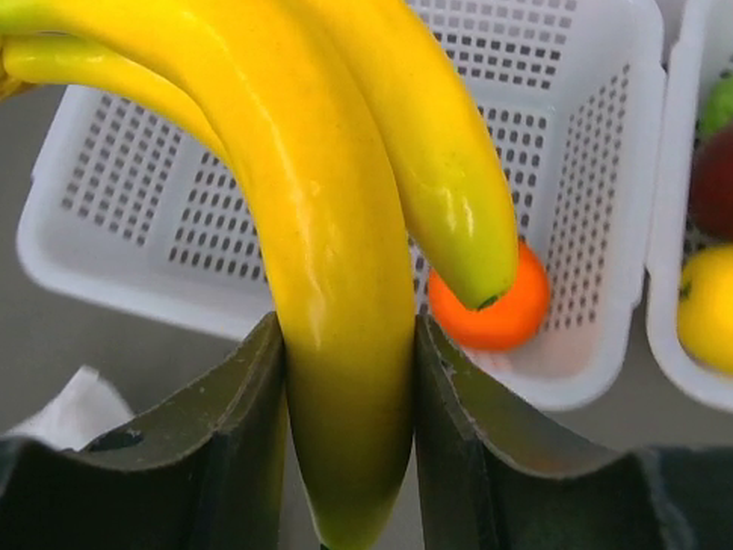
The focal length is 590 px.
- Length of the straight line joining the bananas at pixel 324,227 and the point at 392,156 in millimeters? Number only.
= 32
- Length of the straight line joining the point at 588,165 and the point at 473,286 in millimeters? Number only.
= 262
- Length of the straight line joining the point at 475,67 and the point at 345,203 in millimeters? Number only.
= 350
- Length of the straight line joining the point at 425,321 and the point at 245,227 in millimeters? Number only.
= 321
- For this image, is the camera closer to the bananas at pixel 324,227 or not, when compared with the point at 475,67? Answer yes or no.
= Yes
